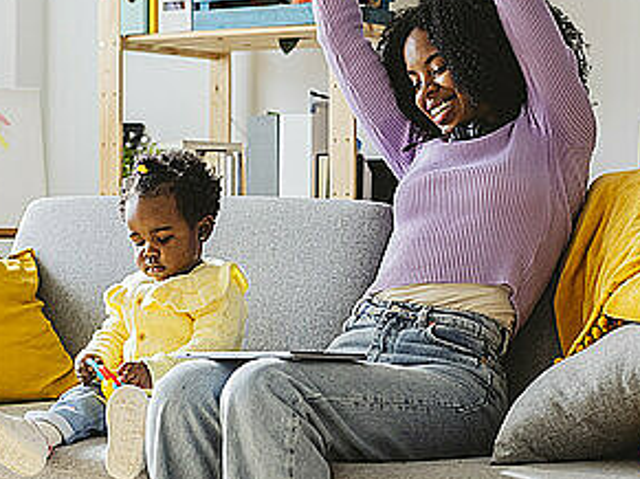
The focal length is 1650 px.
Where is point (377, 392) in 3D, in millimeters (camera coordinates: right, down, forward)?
(81, 217, 2343)

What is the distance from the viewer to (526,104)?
2.67m

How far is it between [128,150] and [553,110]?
5.84 ft

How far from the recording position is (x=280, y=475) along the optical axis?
2224mm

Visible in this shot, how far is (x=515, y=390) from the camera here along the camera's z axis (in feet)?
8.75

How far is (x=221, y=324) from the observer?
271 centimetres

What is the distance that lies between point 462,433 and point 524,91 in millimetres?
611

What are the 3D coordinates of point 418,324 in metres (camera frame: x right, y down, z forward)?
(0.15, 0.13, 2.52)

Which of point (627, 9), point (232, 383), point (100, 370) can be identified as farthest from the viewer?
point (627, 9)

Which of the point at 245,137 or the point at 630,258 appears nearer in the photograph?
the point at 630,258

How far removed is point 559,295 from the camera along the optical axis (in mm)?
2577

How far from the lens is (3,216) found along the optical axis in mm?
4012

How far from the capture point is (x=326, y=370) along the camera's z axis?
92.2 inches

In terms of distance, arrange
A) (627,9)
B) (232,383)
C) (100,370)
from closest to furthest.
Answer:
(232,383), (100,370), (627,9)

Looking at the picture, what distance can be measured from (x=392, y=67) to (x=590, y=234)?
51cm

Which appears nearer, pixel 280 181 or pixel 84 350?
pixel 84 350

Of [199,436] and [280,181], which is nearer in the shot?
[199,436]

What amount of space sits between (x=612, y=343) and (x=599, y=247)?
11.7 inches

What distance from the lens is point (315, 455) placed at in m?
2.24

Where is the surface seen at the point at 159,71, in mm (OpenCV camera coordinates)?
(-436, -457, 4468)

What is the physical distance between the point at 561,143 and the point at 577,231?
5.6 inches

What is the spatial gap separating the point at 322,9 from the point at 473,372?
0.82m

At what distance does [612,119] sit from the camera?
3.69 m
